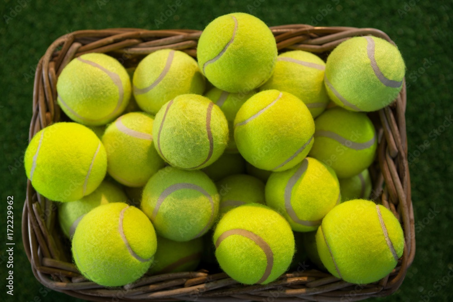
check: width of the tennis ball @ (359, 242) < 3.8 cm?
no
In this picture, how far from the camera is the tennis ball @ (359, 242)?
around 413 mm
